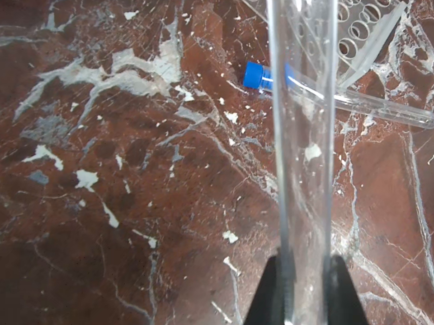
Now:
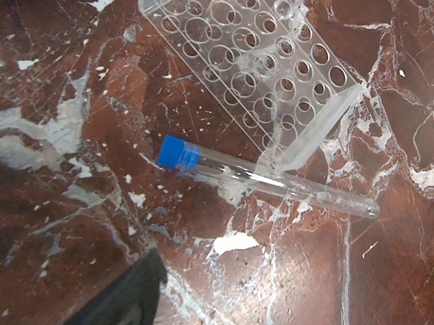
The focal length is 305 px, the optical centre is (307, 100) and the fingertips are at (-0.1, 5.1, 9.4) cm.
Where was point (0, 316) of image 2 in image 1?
[147, 206]
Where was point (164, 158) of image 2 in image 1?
[248, 82]
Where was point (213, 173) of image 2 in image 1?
[288, 93]
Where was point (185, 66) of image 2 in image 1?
[250, 9]
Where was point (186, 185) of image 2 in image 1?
[267, 105]
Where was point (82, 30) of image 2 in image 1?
out of view
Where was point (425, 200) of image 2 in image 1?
out of view
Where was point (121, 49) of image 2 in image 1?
out of view
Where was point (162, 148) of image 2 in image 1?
[246, 74]
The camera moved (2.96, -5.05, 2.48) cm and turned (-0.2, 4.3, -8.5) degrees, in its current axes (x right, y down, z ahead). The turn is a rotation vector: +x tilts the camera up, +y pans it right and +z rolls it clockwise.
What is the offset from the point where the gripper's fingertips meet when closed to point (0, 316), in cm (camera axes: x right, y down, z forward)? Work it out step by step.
In image 1: (147, 206)
Lens distortion: small
Without the rotation = (147, 206) rotated by (0.2, -4.3, 8.5) degrees = (102, 182)
Shift in y = 182 − 316 = -134 px
Pixels from centre = 182 − 100 = 82 px
Depth = (focal length × move down − pixels from centre × move ahead) ÷ shift = (305 × (-5.05) − 82 × 2.48) ÷ (-134) = (-1540.25 − 203.36) ÷ (-134) = -1743.61 ÷ (-134) = 13.0 cm
Right of the camera ≈ -13.2 cm
Down from the camera ≈ 8.7 cm
Offset = (right, down, depth) − fingertips = (-13.2, 8.7, 13.0) − (-0.1, 5.1, 9.4) = (-13.1, 3.6, 3.6) cm
Between the fingers? no
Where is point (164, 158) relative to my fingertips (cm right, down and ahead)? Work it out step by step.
In image 1: (248, 82)
Lens distortion: small
Without the rotation = (248, 82) rotated by (0.2, -4.3, 8.5) degrees = (227, 70)
Shift in y = 70 − 158 = -88 px
Pixels from centre = 70 − 100 = -30 px
Depth = (focal length × move down − pixels from centre × move ahead) ÷ shift = (305 × (-5.05) − (-30) × 2.48) ÷ (-88) = (-1540.25 − (-74.4)) ÷ (-88) = -1465.85 ÷ (-88) = 16.7 cm
Right of the camera ≈ -7.9 cm
Down from the camera ≈ 3.0 cm
Offset = (right, down, depth) − fingertips = (-7.9, 3.0, 16.7) − (-0.1, 5.1, 9.4) = (-7.8, -2.1, 7.3) cm
Between the fingers? no
